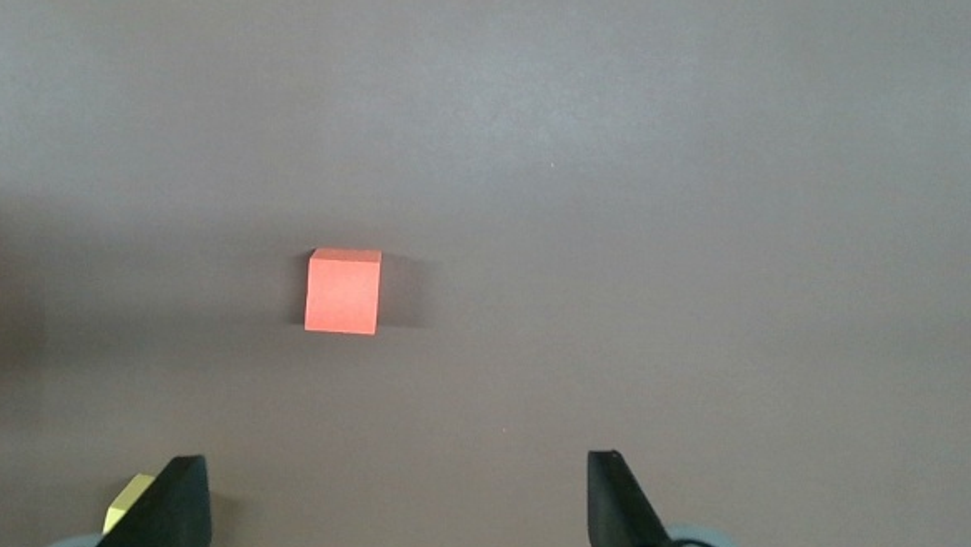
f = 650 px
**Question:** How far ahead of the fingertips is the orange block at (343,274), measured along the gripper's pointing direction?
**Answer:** approximately 375 mm

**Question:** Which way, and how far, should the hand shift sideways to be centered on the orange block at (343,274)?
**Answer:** left by 67 mm

